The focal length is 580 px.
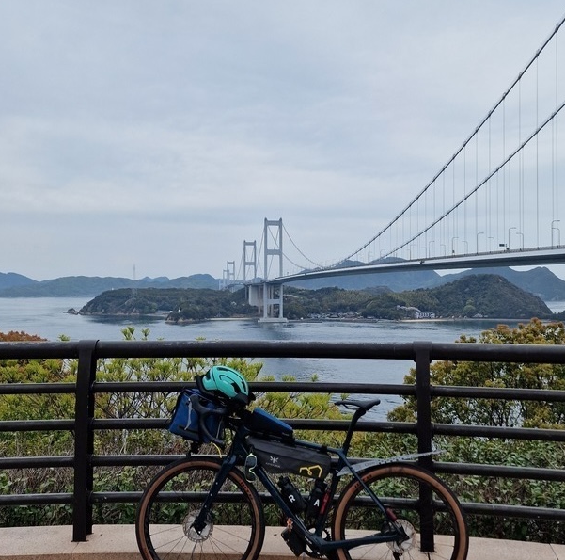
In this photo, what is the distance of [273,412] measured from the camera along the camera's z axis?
466 centimetres

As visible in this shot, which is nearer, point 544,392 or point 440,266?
point 544,392

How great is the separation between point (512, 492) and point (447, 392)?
3.36ft

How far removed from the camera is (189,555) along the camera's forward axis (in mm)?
2501

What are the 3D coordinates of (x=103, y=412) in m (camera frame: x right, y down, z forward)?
(-1.49, 1.10, 4.88)

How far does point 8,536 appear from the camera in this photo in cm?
273

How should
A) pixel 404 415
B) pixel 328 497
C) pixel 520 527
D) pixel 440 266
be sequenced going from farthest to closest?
pixel 440 266
pixel 404 415
pixel 520 527
pixel 328 497

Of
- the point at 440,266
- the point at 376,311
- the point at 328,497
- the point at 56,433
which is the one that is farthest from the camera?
the point at 376,311

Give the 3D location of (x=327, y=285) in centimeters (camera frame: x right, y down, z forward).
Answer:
(326, 41, 4203)

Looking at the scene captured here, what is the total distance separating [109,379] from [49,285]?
7084cm

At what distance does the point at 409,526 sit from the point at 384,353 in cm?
71

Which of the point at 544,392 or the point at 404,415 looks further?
the point at 404,415

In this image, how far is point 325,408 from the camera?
16.3ft

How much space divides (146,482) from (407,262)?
2271cm

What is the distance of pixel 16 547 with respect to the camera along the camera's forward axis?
262cm

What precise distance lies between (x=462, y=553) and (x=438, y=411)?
3913 millimetres

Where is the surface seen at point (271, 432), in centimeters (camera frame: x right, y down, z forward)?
(-5, 62, 239)

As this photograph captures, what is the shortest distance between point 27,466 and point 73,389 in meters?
0.39

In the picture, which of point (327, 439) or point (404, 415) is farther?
point (404, 415)

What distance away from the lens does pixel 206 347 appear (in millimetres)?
2656

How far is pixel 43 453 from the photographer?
413cm

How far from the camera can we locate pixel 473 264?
19.5 m

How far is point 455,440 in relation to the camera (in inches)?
160
